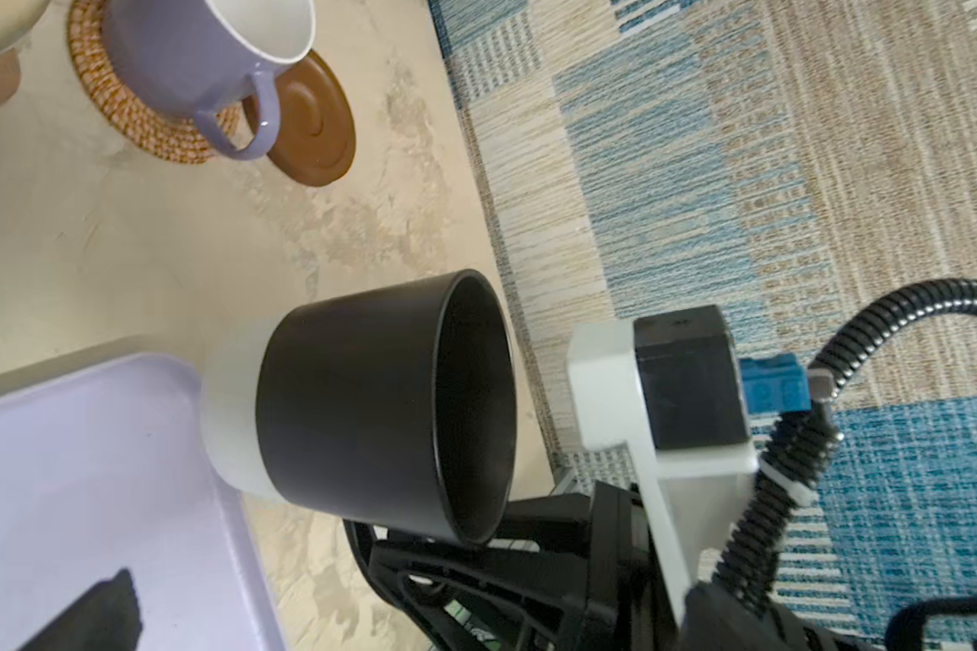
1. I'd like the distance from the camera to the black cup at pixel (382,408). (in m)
approximately 0.174 metres
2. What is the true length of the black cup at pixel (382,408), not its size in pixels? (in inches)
approximately 4.9 inches
